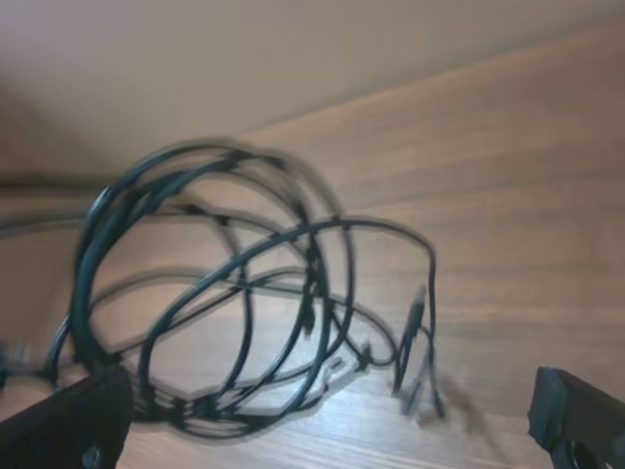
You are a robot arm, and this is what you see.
How far off is the spot at pixel (311, 164) from whoever took this picture?
1) 66.8 cm
2) 14.3 cm
3) 24.0 cm
4) 40.0 cm
1

How far off is the spot at pixel (602, 326) from whoever took this picture?
1) 49.1 cm
2) 73.2 cm
3) 33.0 cm
3

How far off is the spot at pixel (597, 411) from whoever took this picture?
1) 7.1 cm
2) 4.8 cm
1

How far off is the spot at pixel (574, 162) from whoever took this picture?
1) 20.0 cm
2) 42.0 cm
2

How far off is the spot at pixel (503, 42) from whoever took this picture?
1) 99.1 cm
2) 31.7 cm
3) 56.1 cm
3

How far off is the spot at pixel (520, 201) from whoever took this picture?
1) 20.2 cm
2) 43.2 cm
3) 13.8 cm
4) 29.5 cm
2

What's the straight distance from the spot at pixel (520, 201) over to the spot at pixel (597, 411)?
1) 40.4 cm
2) 70.4 cm
3) 122.7 cm
4) 213.6 cm
1

how far away is the spot at pixel (241, 322) from the camera in this shot
1) 56.5 cm
2) 26.7 cm
3) 12.6 cm
1

